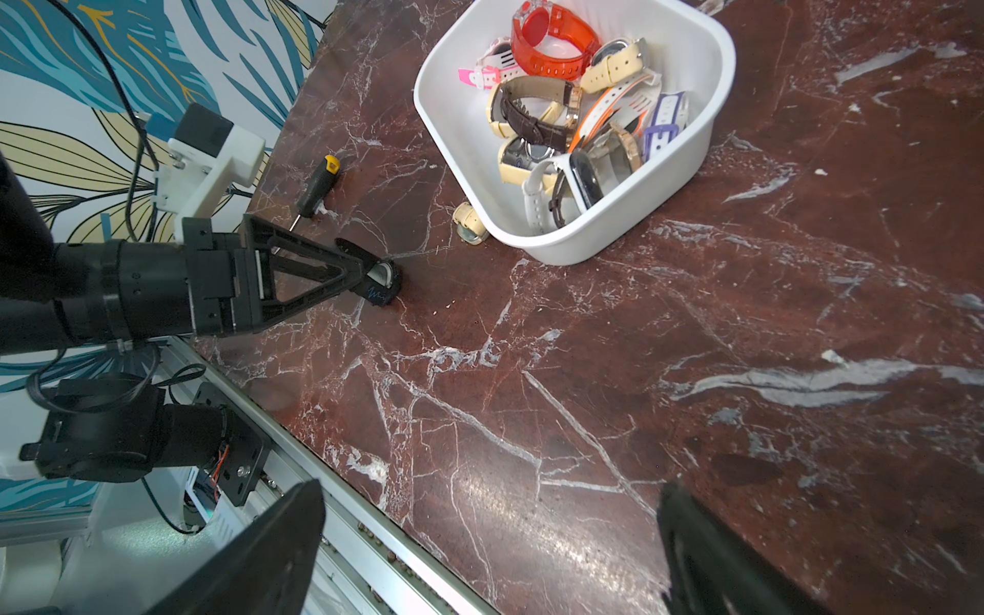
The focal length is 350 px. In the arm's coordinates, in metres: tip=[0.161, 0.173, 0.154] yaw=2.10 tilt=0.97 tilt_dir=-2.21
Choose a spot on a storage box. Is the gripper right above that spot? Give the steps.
Storage box: pixel (692, 47)
Spot straight below the gripper: (602, 477)
Gap right in the image ≈ 0.093 m
Gap up in the image ≈ 0.222 m
Image right, in the arm's axes = (cos(yaw), sin(yaw)) = (cos(2.10), sin(2.10)) = (-0.505, 0.863)
Image up, in the arm's axes = (-sin(yaw), cos(yaw)) = (-0.863, -0.505)
Move = gap right × image right + gap up × image up = 0.093 × (-0.505, 0.863) + 0.222 × (-0.863, -0.505) = (-0.239, -0.032) m
Target = tip + move = (0.161, 0.173) + (-0.239, -0.032) = (-0.078, 0.141) m
Distance to move = √((-0.239)² + (-0.032)²) = 0.241 m
Lined up (within 0.02 m)? 0.241 ≥ 0.02, so no
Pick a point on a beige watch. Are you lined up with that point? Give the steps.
Beige watch: pixel (620, 58)
Spot straight below the gripper: (602, 477)
Gap right in the image ≈ 0.054 m
Gap up in the image ≈ 0.227 m
Image right, in the arm's axes = (cos(yaw), sin(yaw)) = (cos(2.10), sin(2.10)) = (-0.505, 0.863)
Image up, in the arm's axes = (-sin(yaw), cos(yaw)) = (-0.863, -0.505)
Move = gap right × image right + gap up × image up = 0.054 × (-0.505, 0.863) + 0.227 × (-0.863, -0.505) = (-0.223, -0.068) m
Target = tip + move = (0.161, 0.173) + (-0.223, -0.068) = (-0.062, 0.105) m
Distance to move = √((-0.223)² + (-0.068)²) = 0.233 m
Lined up (within 0.02 m)? 0.233 ≥ 0.02, so no
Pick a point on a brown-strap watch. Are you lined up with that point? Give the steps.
Brown-strap watch: pixel (548, 88)
Spot straight below the gripper: (602, 477)
Gap right in the image ≈ -0.002 m
Gap up in the image ≈ 0.274 m
Image right, in the arm's axes = (cos(yaw), sin(yaw)) = (cos(2.10), sin(2.10)) = (-0.505, 0.863)
Image up, in the arm's axes = (-sin(yaw), cos(yaw)) = (-0.863, -0.505)
Move = gap right × image right + gap up × image up = -0.002 × (-0.505, 0.863) + 0.274 × (-0.863, -0.505) = (-0.235, -0.140) m
Target = tip + move = (0.161, 0.173) + (-0.235, -0.140) = (-0.074, 0.033) m
Distance to move = √((-0.235)² + (-0.140)²) = 0.274 m
Lined up (within 0.02 m)? 0.274 ≥ 0.02, so no
